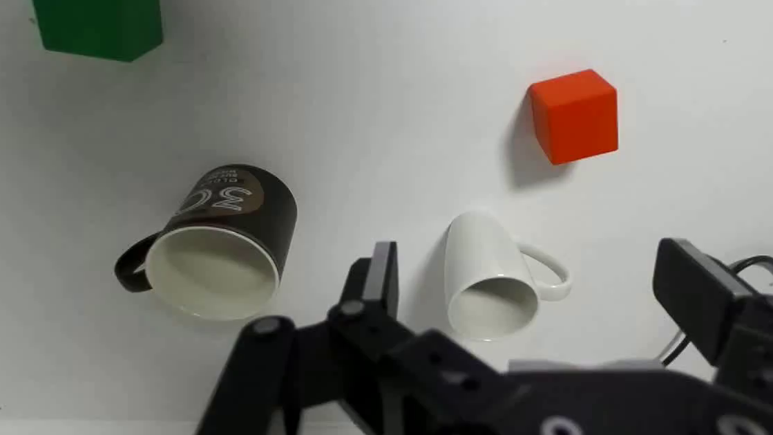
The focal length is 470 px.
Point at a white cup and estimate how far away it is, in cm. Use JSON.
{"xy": [494, 291], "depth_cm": 40.7}
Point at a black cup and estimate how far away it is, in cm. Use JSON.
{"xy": [214, 256], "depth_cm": 39.8}
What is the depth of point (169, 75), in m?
0.347
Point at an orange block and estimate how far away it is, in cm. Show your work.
Position in the image: (573, 97)
Endpoints: (566, 75), (586, 157)
Apparent size = √((586 - 566)² + (157 - 75)²) = 84 px
Actual size ≈ 6.4 cm
Distance = focal length × actual size / apparent size = 470 × 6.4 / 84 = 35.8 cm
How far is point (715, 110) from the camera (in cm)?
39.4
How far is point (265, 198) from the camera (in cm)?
36.6
